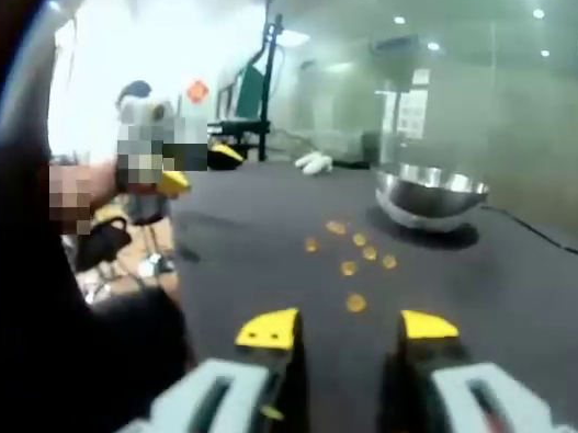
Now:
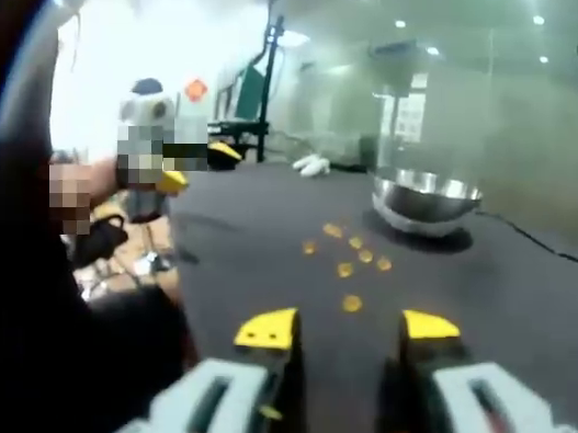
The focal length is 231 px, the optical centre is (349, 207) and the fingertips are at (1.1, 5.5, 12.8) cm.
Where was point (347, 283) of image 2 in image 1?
[351, 282]
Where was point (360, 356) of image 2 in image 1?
[363, 355]
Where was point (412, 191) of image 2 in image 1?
[417, 185]
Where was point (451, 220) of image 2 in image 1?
[456, 215]
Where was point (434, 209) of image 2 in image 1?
[440, 204]
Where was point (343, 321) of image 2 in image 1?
[347, 321]
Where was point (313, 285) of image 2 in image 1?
[315, 284]
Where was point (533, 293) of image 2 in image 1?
[540, 288]
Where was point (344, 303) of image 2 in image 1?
[348, 302]
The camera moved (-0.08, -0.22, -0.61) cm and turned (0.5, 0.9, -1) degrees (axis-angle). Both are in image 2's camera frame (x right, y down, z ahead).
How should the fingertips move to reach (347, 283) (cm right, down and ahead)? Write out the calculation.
Match in image 1: (351, 282)
Lens distortion: small
Without the rotation = (351, 282) rotated by (-0.5, -0.9, 1) degrees = (346, 284)
Parallax in x = 346 − 347 = -1 px, too small to triangulate
Depth ≈ 23.6 cm
Right of the camera ≈ -0.1 cm
Down from the camera ≈ 8.1 cm
Offset = (right, down, depth) − fingertips = (-0.1, 8.1, 23.6) − (1.1, 5.5, 12.8) = (-1.2, 2.6, 10.8) cm
If I closed now, would that point be between the fingertips? no
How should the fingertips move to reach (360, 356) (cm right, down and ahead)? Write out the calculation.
Match in image 1: (363, 355)
Lens distortion: too large to triangulate
Depth ≈ 14.6 cm
Right of the camera ≈ 0.8 cm
Down from the camera ≈ 11.2 cm
Offset = (right, down, depth) − fingertips = (0.8, 11.2, 14.6) − (1.1, 5.5, 12.8) = (-0.3, 5.7, 1.8) cm
If I closed now, would that point be between the fingertips? no
